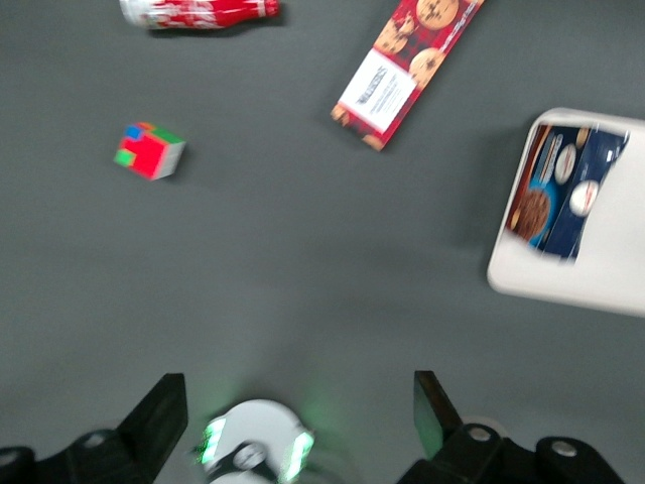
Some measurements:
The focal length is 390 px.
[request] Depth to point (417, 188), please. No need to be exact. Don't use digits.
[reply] Twenty-one inches
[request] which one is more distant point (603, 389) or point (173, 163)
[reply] Point (603, 389)
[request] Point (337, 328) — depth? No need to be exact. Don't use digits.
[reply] Twenty-four inches
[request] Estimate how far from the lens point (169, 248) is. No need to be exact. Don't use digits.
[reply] Twenty-three inches
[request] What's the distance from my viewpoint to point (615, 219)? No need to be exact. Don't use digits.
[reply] Twenty inches
